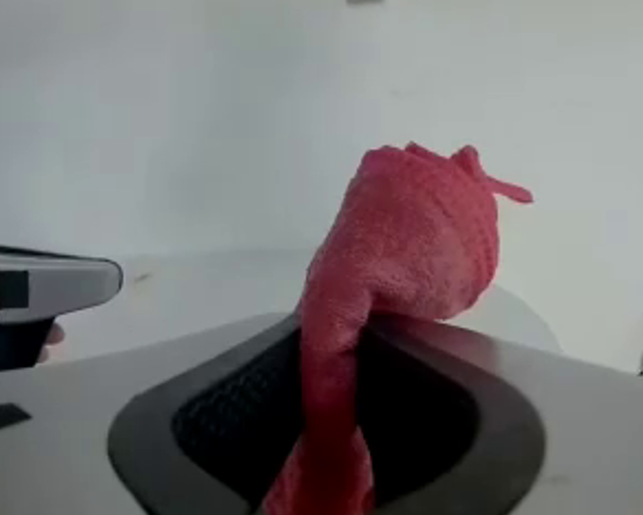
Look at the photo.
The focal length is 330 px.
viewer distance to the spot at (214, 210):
71.5 cm.
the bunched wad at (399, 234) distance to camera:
8.3 cm.
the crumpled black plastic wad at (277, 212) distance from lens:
Crumpled black plastic wad not found.
